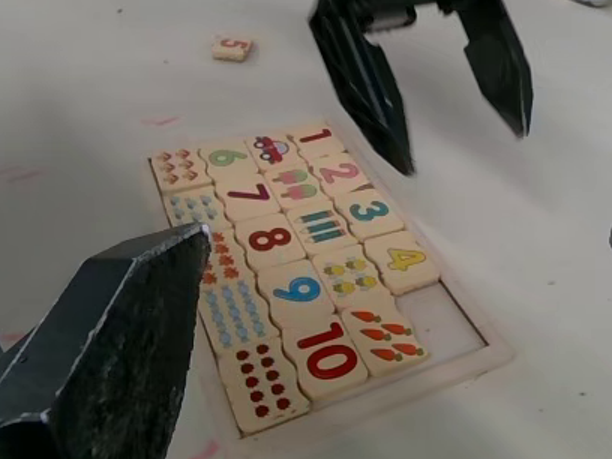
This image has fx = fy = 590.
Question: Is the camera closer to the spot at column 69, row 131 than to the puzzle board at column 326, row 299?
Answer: No

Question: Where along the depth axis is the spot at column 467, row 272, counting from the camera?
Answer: Approx. 28.7 centimetres

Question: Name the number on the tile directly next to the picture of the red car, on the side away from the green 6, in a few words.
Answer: the red number 1

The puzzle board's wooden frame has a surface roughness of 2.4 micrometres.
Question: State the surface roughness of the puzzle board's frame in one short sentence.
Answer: The frame's surface roughness is 2.4 micrometres.

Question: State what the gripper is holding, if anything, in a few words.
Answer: nothing, it's empty

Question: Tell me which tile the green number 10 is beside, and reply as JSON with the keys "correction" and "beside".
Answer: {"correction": "the number 10 is red, not green", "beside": "the tile with orange carrots"}

